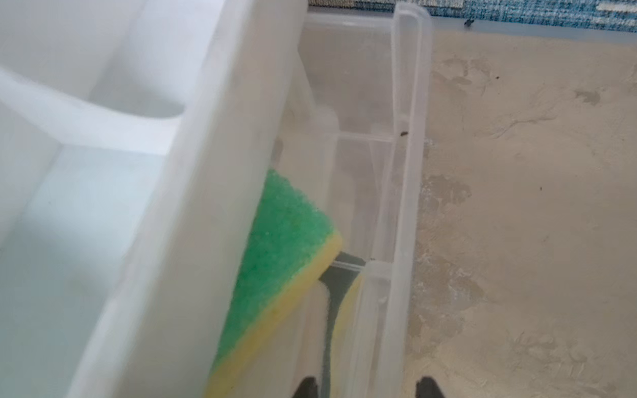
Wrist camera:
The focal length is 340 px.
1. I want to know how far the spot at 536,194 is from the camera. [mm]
about 273 millimeters
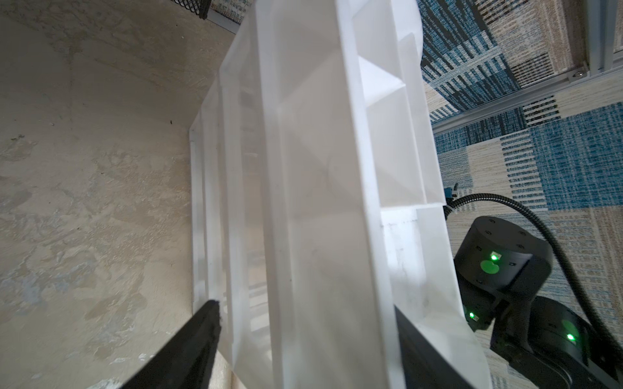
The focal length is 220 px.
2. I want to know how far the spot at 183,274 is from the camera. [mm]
about 264 millimeters
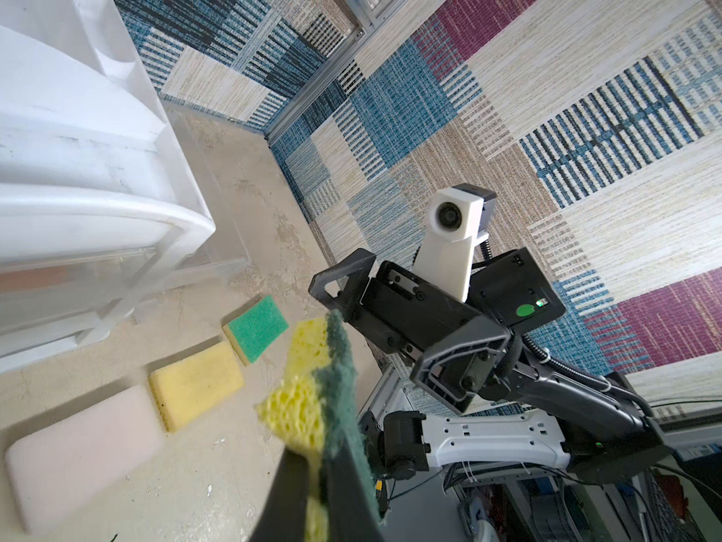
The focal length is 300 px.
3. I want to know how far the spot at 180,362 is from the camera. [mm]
about 364 millimeters
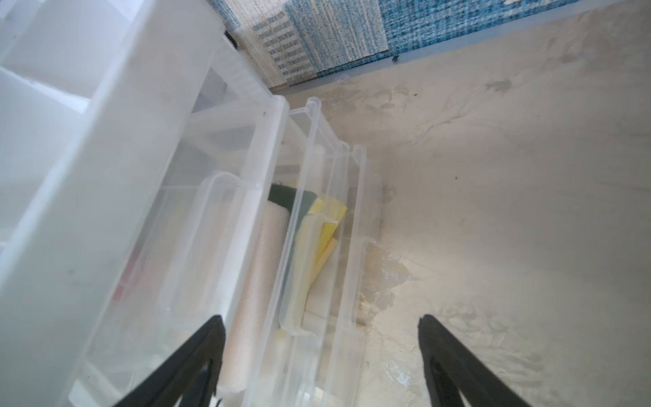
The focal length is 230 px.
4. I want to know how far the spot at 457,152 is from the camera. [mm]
about 243 millimeters
